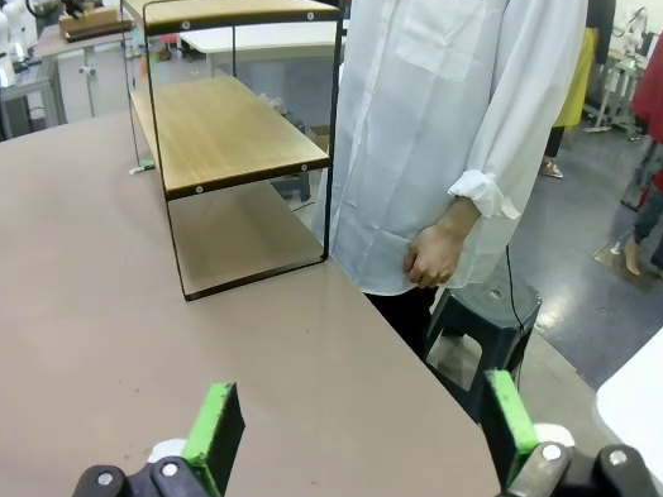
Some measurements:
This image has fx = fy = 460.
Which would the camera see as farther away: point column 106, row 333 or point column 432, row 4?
Farther: point column 432, row 4
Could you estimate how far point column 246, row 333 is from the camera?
The camera is 53.2 centimetres from point column 246, row 333.
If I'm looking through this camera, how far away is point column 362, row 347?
It's 52.6 centimetres away.
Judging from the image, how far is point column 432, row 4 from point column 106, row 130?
Looks like 80.1 centimetres.
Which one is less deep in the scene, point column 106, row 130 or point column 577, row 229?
Should be point column 106, row 130.
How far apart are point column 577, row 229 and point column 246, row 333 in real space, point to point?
They're about 238.2 centimetres apart.
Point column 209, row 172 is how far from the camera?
About 50.8 centimetres.
